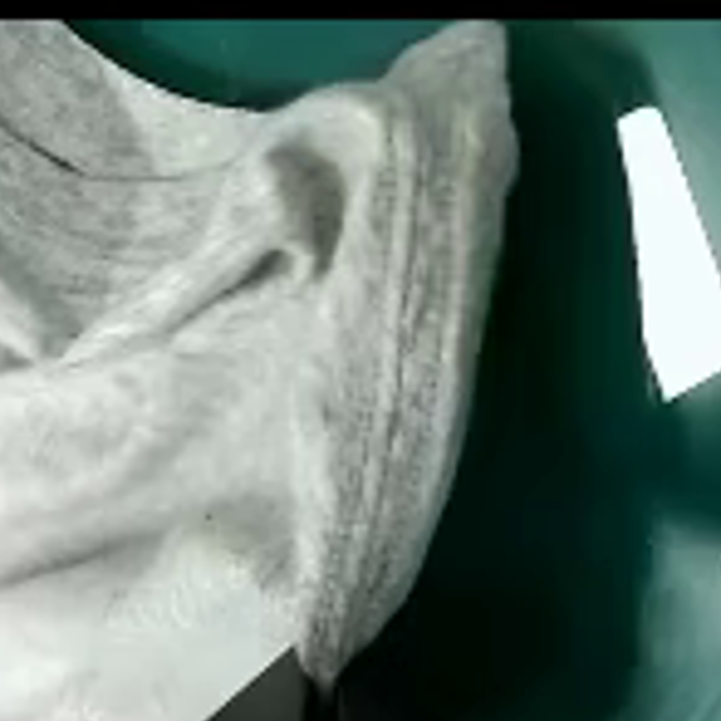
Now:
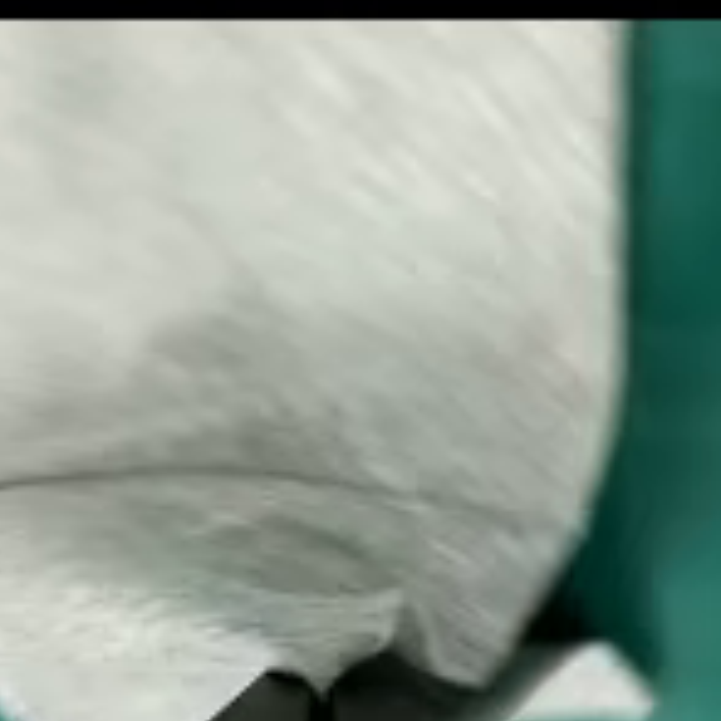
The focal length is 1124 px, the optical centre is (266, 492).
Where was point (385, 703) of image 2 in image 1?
on the gripper
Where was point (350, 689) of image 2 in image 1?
on the gripper
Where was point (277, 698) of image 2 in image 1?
on the gripper
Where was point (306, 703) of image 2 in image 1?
on the gripper
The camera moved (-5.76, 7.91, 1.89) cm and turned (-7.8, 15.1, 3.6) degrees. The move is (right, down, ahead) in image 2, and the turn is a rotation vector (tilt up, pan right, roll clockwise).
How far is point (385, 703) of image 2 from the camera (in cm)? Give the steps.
In image 1: it moves with the camera, so can't triangulate
Depth by eye: about 13.8 cm
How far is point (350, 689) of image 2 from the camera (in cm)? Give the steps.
In image 1: it moves with the camera, so can't triangulate
Depth by eye: about 14.6 cm
